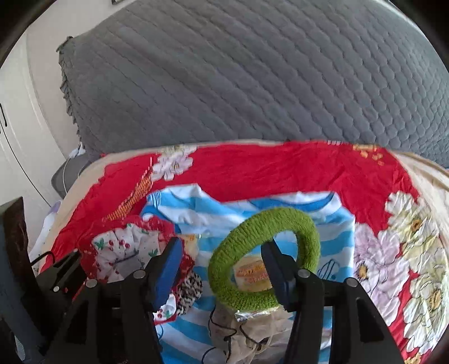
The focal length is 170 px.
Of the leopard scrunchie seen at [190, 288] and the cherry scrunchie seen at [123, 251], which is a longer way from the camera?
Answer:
The leopard scrunchie.
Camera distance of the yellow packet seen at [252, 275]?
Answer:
15.4 cm.
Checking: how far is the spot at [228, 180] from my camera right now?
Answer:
31.6 cm.
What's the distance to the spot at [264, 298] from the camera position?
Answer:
11.1 cm.
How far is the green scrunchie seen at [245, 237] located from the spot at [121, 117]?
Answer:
56.1 cm.
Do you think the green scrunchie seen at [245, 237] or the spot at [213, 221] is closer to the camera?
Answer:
The green scrunchie seen at [245, 237].
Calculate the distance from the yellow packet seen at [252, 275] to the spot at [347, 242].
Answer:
11.0 cm.
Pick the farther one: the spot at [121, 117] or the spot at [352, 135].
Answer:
The spot at [121, 117].
